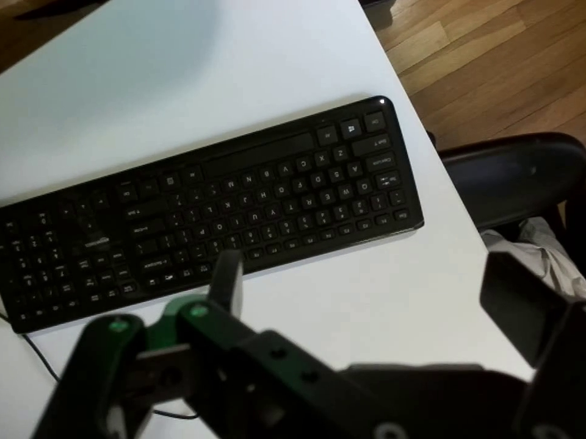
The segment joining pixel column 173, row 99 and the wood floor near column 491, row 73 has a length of 97.9 centimeters.
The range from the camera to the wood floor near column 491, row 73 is 116.5 centimeters.
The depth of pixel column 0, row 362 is 51.4 centimeters.
